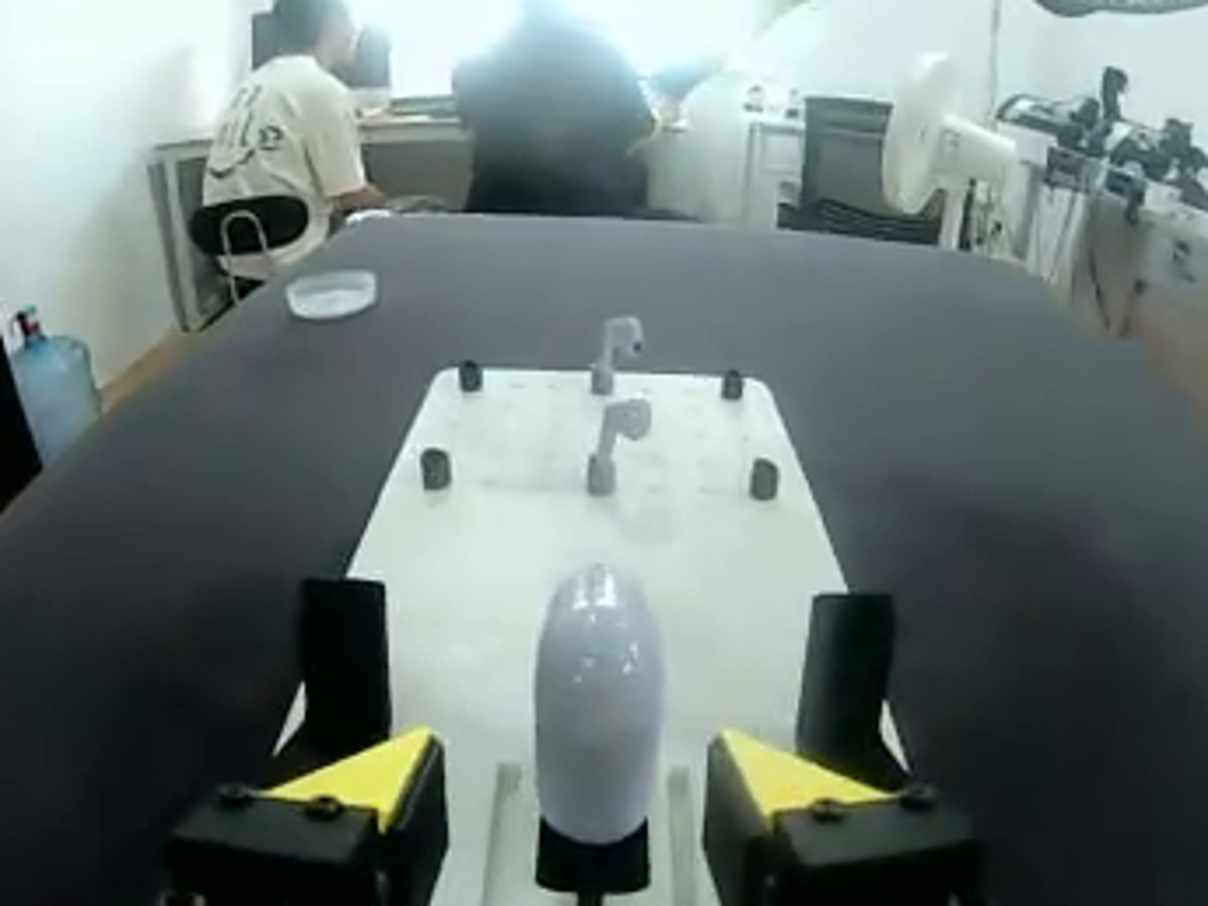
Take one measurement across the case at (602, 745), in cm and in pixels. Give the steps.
Physical size ≈ 2.2 cm
Edge pixels: (533, 745), (660, 745)
Apparent size = 660 − 533 = 127 px
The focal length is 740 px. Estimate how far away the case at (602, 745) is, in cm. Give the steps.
Distance from the camera = focal length × physical size / apparent size = 740 × 2.2 / 127 = 12.8 cm
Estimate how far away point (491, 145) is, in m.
1.600
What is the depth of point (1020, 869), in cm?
13.6
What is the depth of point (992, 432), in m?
0.326
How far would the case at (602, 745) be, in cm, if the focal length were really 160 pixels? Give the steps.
Distance from the camera = focal length × physical size / apparent size = 160 × 2.2 / 127 = 2.8 cm
